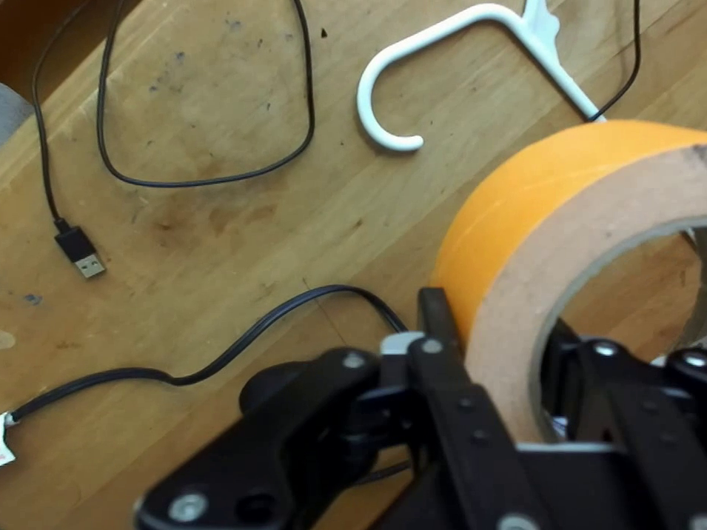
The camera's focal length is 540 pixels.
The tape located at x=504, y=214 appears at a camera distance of 139 mm.
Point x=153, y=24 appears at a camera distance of 287 mm.
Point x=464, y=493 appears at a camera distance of 74 mm.
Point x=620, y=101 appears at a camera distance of 337 mm.
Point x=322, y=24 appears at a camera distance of 297 mm.
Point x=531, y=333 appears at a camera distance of 131 mm.
